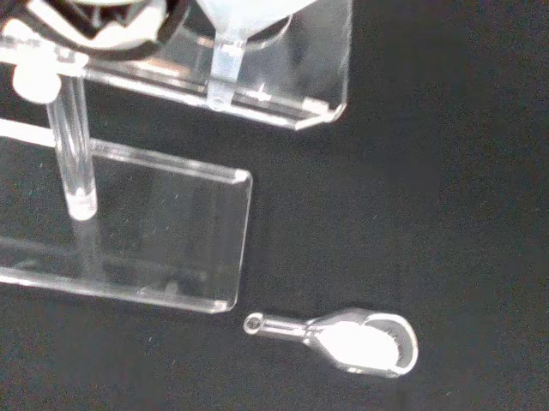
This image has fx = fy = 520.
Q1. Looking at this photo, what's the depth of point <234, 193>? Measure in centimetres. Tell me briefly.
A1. Around 35.3 cm.

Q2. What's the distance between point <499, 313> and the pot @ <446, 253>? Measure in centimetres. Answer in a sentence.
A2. I can't find the pot in this picture.

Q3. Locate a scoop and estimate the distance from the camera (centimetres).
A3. <360, 340>, 32.5 cm

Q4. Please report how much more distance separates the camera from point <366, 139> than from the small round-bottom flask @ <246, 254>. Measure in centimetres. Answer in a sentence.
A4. I don't see any small round-bottom flask in this image.

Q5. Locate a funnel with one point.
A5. <225, 35>

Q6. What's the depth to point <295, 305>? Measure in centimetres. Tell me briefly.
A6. Maybe 33.0 cm.

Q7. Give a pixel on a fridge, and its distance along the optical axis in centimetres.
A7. I can't find the fridge in this picture.

